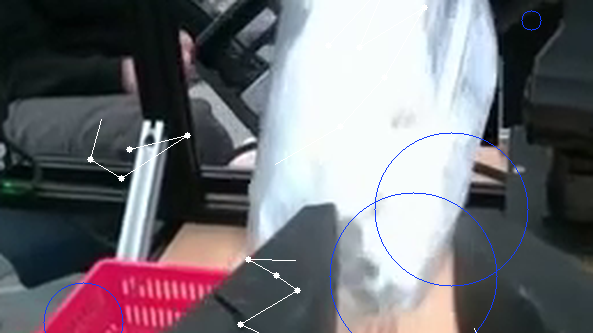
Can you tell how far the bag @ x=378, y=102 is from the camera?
0.138 meters.
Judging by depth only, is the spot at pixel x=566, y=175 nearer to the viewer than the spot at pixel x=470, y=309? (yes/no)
No.
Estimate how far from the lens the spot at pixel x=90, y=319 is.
0.574 meters.
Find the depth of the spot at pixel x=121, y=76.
1.397 meters.
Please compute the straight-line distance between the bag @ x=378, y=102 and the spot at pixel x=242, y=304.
0.072 meters.
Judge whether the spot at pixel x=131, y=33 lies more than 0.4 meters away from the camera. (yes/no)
Yes.
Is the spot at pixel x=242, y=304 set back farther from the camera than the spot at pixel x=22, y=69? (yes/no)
No.
